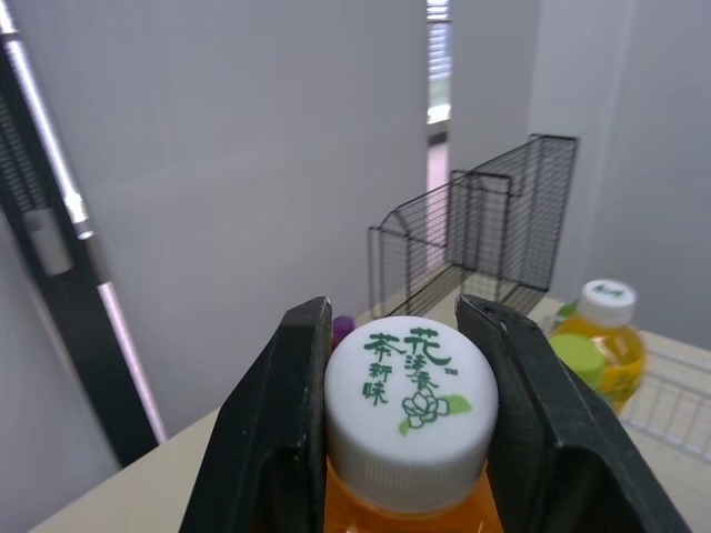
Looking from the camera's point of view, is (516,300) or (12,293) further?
(516,300)

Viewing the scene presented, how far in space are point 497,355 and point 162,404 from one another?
78.2 centimetres

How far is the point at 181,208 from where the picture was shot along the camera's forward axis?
2.168 ft

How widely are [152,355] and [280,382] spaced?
28.37 inches

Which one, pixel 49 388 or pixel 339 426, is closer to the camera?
pixel 339 426

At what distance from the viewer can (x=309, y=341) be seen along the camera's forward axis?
0.244 ft

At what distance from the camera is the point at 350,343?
0.080 metres

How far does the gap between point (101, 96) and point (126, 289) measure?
0.875 feet

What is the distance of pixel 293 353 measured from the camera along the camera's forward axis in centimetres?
7.2

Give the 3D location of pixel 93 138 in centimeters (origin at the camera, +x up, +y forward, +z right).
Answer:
(16.6, 54.7, -33.3)

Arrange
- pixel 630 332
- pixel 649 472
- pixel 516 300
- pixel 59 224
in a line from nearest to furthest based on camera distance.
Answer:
pixel 649 472 → pixel 630 332 → pixel 59 224 → pixel 516 300

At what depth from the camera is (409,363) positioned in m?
0.076

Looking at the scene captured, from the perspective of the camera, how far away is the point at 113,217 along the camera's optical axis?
0.596 m

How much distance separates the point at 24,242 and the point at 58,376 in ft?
0.727

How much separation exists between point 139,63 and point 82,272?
0.919 ft

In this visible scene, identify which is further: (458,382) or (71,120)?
(71,120)

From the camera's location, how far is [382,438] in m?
0.068

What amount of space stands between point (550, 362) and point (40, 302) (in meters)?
0.642

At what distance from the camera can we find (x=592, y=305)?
0.911 feet

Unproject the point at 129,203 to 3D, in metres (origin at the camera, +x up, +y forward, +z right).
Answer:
(0.091, 0.605, -0.317)

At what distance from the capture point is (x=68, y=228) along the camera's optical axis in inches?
20.86

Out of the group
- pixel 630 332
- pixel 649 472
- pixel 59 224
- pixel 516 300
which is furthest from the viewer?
pixel 516 300

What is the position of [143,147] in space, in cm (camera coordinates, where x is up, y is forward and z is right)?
(16.7, 59.5, -29.2)
